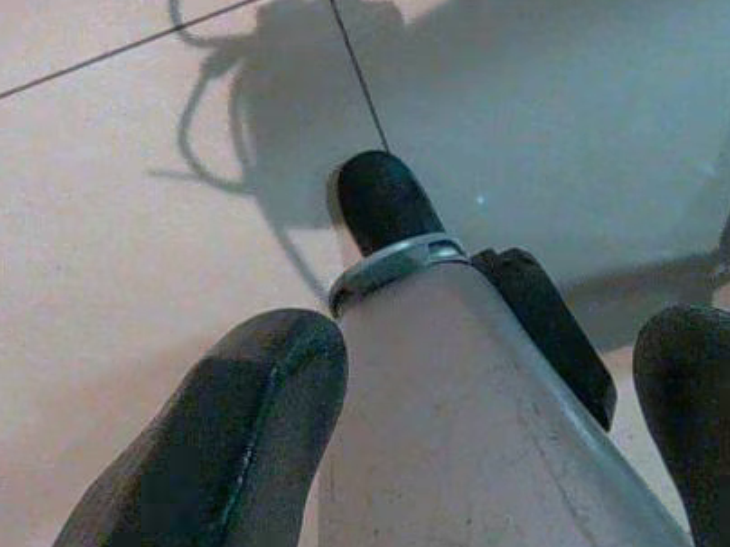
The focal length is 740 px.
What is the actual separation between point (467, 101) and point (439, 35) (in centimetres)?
5.6

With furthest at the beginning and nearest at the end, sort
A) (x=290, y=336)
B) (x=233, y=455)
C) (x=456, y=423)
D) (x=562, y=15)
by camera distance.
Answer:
(x=562, y=15) → (x=456, y=423) → (x=290, y=336) → (x=233, y=455)

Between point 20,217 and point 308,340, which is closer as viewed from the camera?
point 308,340

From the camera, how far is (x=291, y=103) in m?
0.59

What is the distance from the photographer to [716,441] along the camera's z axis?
81mm

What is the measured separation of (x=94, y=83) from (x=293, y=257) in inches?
8.10

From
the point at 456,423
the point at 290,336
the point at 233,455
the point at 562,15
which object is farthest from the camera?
the point at 562,15

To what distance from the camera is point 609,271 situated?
613 mm

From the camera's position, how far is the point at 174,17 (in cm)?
58.1

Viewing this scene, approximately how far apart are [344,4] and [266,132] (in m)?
0.12

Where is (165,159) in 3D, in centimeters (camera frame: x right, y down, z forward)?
(-15.9, -9.1, 60.6)

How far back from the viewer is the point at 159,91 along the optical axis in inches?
23.41

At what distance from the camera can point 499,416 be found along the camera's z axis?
0.15m

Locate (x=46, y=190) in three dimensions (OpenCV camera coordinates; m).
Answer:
(-0.256, -0.067, 0.617)

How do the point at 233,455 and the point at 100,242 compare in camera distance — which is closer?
the point at 233,455

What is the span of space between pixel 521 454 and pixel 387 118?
48.2 centimetres

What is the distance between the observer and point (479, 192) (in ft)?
1.98

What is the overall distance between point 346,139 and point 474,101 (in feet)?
0.35

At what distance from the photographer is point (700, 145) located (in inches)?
23.03

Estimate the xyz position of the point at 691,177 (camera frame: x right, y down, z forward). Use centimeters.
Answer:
(27.4, -8.0, 59.1)

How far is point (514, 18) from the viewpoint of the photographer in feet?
1.87

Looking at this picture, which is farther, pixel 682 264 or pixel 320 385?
pixel 682 264

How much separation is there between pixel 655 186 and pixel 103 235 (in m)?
0.46
